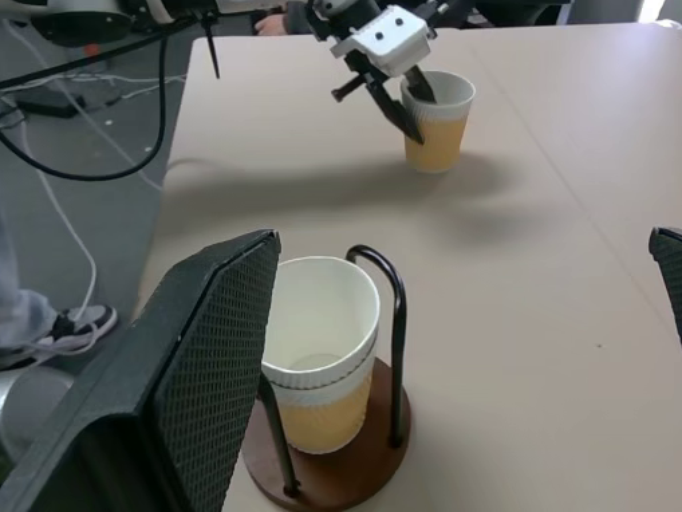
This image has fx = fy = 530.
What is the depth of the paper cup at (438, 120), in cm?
52.0
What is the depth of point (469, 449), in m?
0.322
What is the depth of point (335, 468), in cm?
30.2
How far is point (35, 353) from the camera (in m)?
1.104
